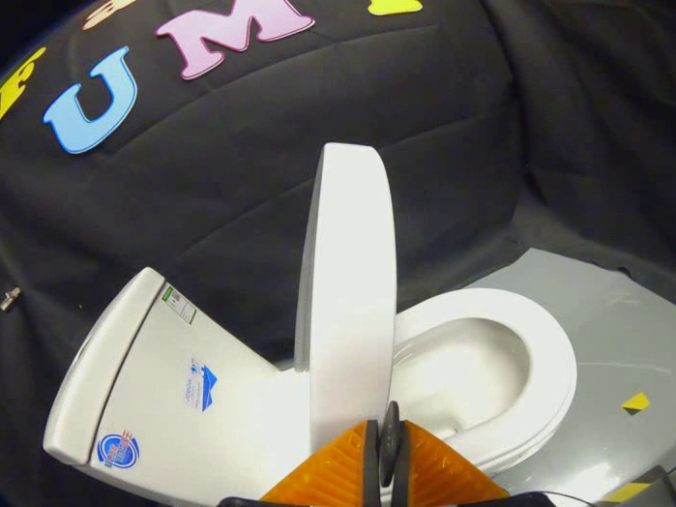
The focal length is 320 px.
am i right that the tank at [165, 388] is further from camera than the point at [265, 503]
Yes.
